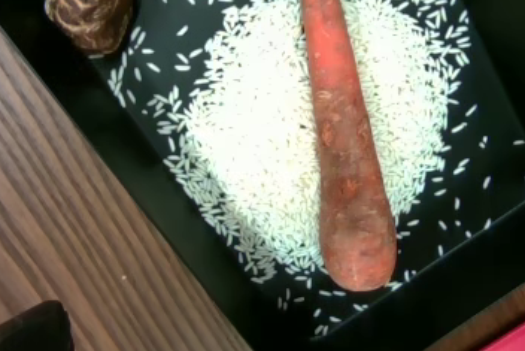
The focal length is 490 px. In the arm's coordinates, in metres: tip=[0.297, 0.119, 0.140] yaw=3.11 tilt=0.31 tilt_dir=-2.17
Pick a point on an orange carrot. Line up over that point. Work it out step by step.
Orange carrot: at (357, 223)
Going straight down, the gripper lands at: (256, 165)
Offset right in the picture ≈ 0.043 m
Offset up in the picture ≈ -0.021 m
Picture right, in the arm's axes = (cos(yaw), sin(yaw)) = (cos(3.11), sin(3.11)) = (-1.000, 0.032)
Picture up, in the arm's axes = (-sin(yaw), cos(yaw)) = (-0.032, -1.000)
Move = offset right × picture right + offset up × picture up = 0.043 × (-1.000, 0.032) + (-0.021) × (-0.032, -1.000) = (-0.042, 0.022) m
Goal = tip + move = (0.297, 0.119) + (-0.042, 0.022) = (0.255, 0.141) m
Distance to move = √((-0.042)² + 0.022²) = 0.047 m
Lined up already (within 0.02 m)? 0.047 ≥ 0.02, so no
